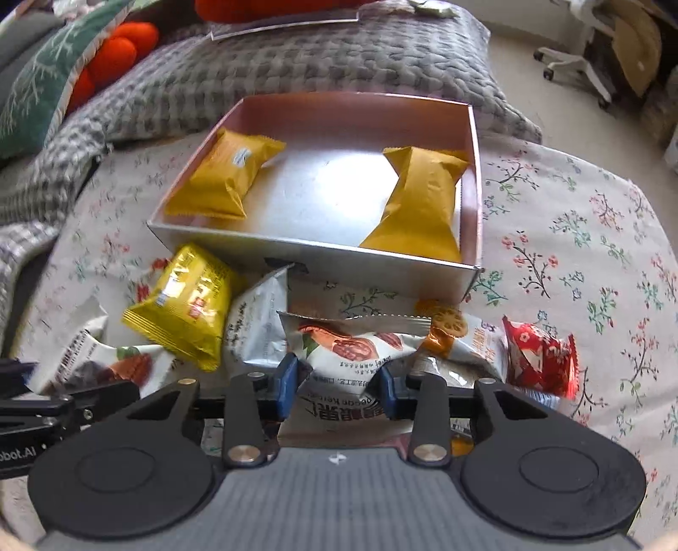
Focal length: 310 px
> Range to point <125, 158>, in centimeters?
Around 34.5 cm
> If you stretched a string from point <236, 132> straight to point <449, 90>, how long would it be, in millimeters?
Around 234 mm
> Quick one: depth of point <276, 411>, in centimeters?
Around 9.0 cm
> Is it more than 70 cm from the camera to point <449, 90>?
No
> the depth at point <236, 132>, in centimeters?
Around 30.5 cm
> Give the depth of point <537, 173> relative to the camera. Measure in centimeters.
Around 26.4 cm
